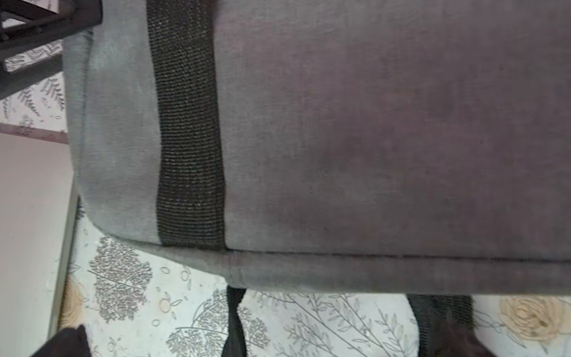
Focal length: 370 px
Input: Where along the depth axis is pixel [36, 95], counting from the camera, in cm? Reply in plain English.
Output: Pixel [36, 95] appears at a camera distance of 31.6 centimeters.
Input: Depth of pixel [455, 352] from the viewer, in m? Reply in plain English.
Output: The range from the camera to pixel [455, 352] is 0.093 meters.
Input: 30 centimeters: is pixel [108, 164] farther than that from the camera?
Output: no
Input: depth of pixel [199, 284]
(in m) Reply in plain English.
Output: Seen from the camera, pixel [199, 284] lies at a depth of 0.260 meters.
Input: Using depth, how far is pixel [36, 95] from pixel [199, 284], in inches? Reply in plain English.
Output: As the crow flies, pixel [36, 95] to pixel [199, 284] is 8.8 inches.
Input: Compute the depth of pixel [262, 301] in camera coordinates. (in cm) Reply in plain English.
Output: Looking through the camera, pixel [262, 301] is about 24.7 centimeters away.
